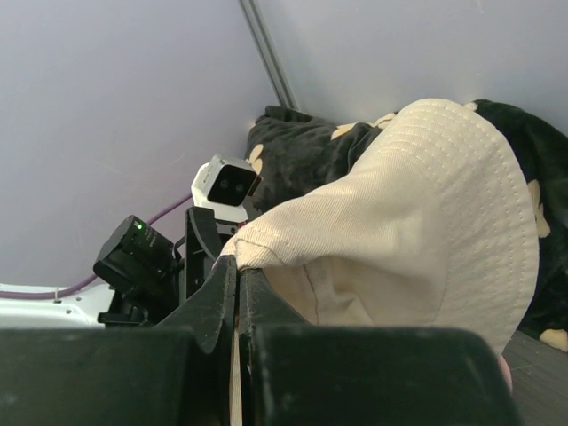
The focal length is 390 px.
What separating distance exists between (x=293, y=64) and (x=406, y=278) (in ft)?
2.518

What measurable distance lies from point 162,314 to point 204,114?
565mm

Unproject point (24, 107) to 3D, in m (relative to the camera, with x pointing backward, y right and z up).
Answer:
(-0.659, -0.478, 0.194)

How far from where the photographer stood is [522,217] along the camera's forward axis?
0.592 ft

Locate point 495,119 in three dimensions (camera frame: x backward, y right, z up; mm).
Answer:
(-494, 256, 114)

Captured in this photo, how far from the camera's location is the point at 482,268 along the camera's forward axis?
18.3cm

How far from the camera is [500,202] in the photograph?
0.587ft

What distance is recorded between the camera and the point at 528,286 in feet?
0.596

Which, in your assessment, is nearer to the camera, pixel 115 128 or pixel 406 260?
pixel 406 260

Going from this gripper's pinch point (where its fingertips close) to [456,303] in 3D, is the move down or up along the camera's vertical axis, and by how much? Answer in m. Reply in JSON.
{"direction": "down", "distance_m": 0.022}

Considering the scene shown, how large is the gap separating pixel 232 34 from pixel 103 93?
12.21 inches

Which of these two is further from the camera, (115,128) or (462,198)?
(115,128)

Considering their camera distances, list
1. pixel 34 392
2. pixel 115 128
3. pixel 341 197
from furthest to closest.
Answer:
1. pixel 115 128
2. pixel 341 197
3. pixel 34 392

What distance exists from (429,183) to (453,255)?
35 millimetres

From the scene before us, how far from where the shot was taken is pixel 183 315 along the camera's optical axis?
0.279ft

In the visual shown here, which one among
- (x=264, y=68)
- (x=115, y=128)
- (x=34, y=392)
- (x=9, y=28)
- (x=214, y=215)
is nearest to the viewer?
(x=34, y=392)

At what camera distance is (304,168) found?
27.64 inches

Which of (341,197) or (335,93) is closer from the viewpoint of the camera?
(341,197)

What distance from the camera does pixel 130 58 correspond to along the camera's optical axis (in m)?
0.736

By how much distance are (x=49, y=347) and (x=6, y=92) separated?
0.802 metres

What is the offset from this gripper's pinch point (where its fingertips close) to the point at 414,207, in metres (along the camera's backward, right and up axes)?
(-0.024, 0.075, 0.022)

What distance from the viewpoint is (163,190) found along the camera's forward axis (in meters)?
0.855

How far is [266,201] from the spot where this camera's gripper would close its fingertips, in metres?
0.626

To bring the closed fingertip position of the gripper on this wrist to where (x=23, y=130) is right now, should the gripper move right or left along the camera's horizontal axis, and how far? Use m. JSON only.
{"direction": "left", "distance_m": 0.467}

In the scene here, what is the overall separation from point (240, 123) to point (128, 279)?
609 millimetres

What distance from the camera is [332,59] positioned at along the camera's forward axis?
755 mm

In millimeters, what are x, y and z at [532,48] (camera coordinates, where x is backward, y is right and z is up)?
(-483, 292, 194)
